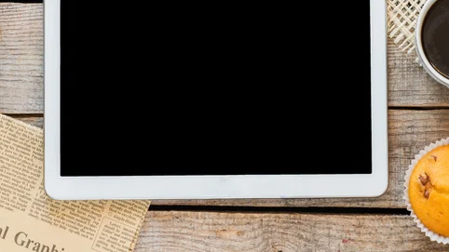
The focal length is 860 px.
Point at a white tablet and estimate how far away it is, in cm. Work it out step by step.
Pixel: (215, 78)
Edges: (45, 81), (386, 78)
Span in pixels = sqrt((386 - 45)^2 + (81 - 78)^2) = 341 px
Real span ≈ 24.4 cm
Distance = focal length * real span / span in pixels = 860 * 24.4 / 341 = 61.5 cm
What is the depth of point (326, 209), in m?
0.65
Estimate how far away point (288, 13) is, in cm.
61.8
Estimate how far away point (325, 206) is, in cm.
64.9
